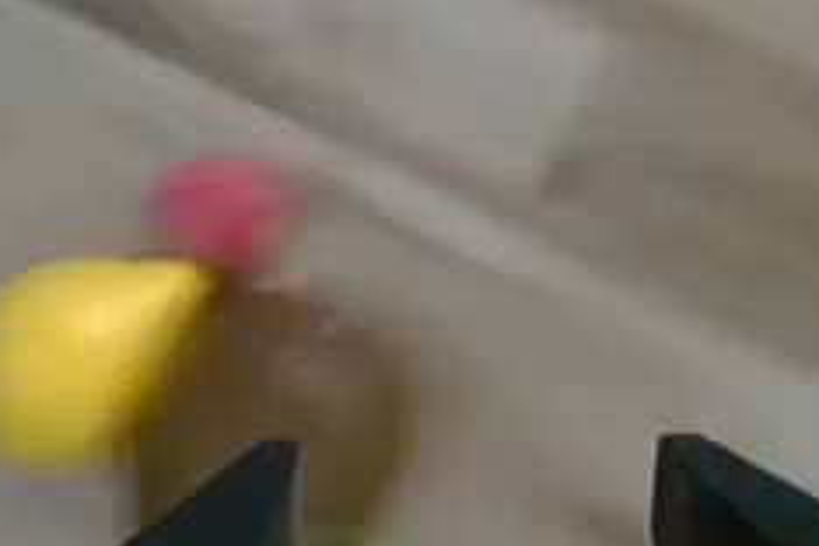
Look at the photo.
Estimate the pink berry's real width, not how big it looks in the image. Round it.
Roughly 3 cm.
